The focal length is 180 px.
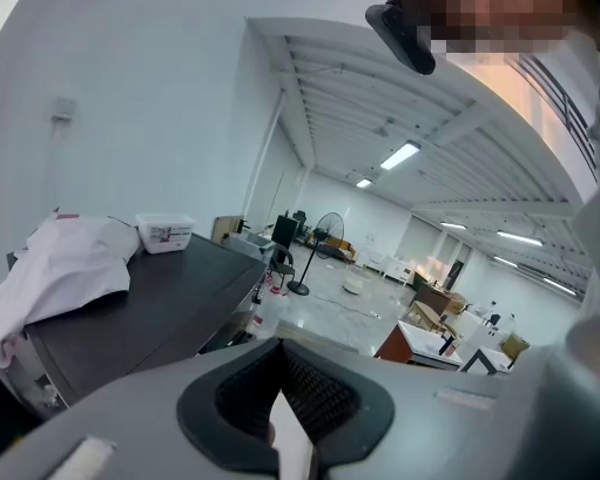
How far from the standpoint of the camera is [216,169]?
1350mm

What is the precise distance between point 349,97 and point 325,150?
230.2cm

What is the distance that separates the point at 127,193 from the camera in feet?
2.136

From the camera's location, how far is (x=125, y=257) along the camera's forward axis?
257mm

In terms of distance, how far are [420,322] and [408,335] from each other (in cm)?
263.4

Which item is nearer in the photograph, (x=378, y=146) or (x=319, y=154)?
(x=378, y=146)

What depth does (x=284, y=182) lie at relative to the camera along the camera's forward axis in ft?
13.584

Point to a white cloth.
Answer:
[63, 270]

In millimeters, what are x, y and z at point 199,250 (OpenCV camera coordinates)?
(-319, 30, 504)

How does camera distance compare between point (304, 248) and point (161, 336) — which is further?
point (304, 248)

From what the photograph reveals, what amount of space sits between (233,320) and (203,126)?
128.9 centimetres

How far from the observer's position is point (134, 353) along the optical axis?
5.62 inches

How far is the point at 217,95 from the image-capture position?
3.233 feet

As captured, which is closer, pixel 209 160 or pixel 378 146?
pixel 209 160

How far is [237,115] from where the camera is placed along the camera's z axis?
131.1 cm

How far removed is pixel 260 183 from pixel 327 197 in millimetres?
2706

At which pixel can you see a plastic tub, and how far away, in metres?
(164,230), 0.377 metres

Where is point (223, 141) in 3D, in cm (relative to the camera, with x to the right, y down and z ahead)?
(-61.1, -83.1, 128.8)

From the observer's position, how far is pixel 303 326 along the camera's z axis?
2.022 m
